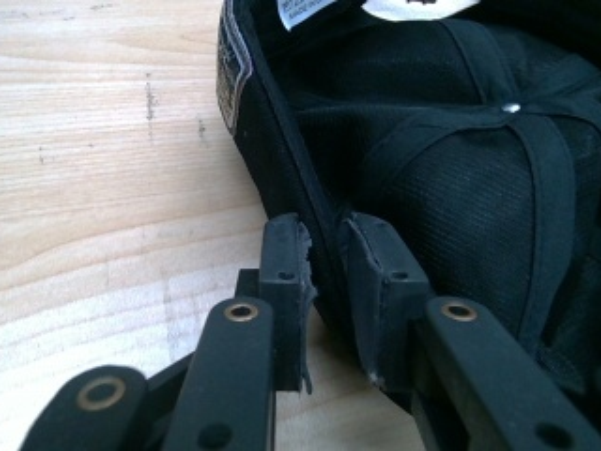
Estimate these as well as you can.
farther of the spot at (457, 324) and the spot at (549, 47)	The spot at (549, 47).
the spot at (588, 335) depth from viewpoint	128 millimetres.
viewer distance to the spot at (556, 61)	160 millimetres.
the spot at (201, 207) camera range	149 millimetres.
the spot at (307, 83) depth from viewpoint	163 millimetres.
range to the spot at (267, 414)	51 millimetres.
